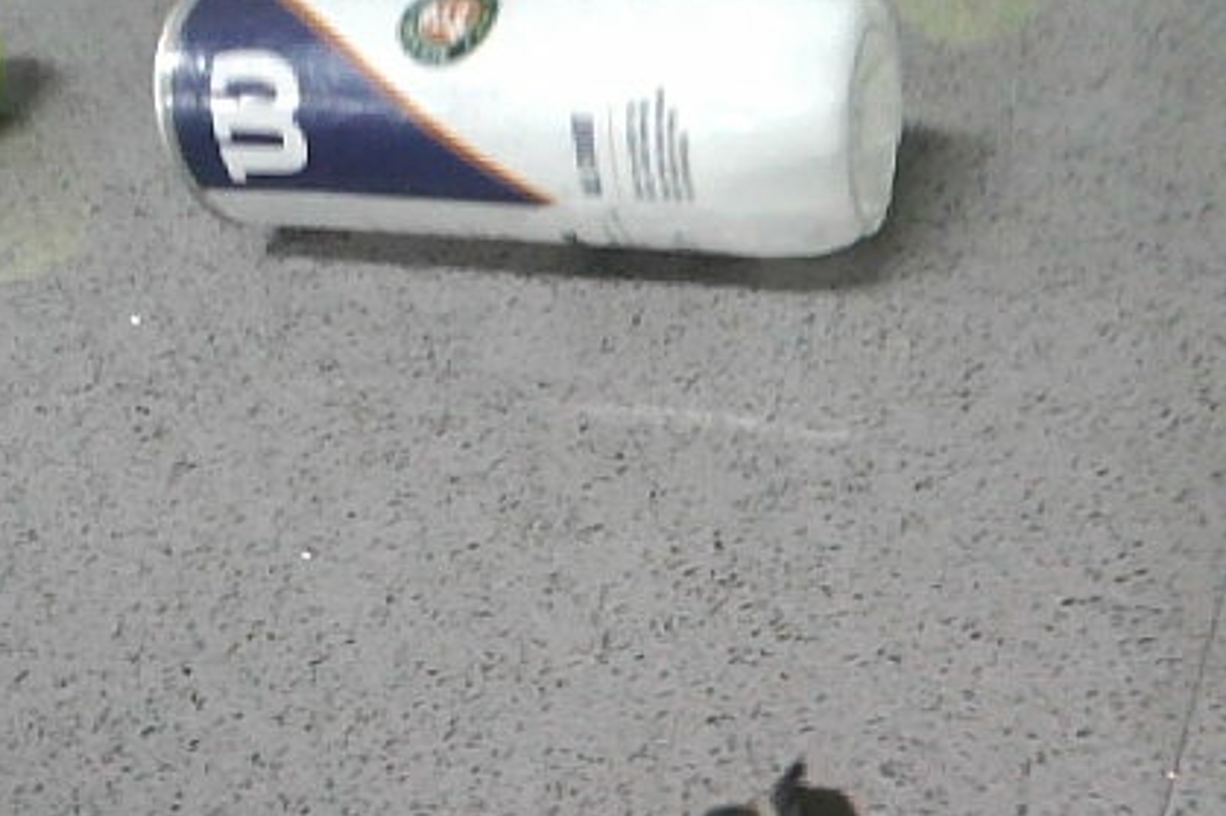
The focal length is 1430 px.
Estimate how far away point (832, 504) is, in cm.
34.7
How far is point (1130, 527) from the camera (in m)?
0.326
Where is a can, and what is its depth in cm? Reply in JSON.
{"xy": [718, 115], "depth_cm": 34.8}
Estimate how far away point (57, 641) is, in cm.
36.6
